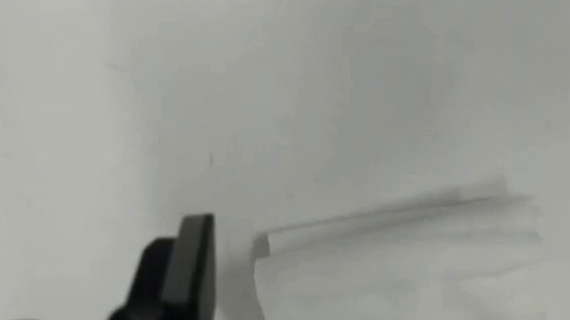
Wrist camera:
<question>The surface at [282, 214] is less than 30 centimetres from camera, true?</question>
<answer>no</answer>
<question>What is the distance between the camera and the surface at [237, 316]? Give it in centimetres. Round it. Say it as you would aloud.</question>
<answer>forty-two centimetres</answer>
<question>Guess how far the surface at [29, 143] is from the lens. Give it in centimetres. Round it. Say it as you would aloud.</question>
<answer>forty centimetres</answer>
